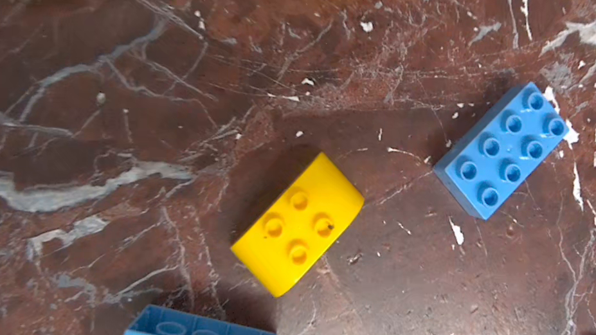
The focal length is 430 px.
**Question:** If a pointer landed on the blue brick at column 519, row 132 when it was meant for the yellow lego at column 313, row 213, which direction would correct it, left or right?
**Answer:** left

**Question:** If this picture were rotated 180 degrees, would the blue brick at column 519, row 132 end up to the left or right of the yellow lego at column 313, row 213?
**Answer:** left

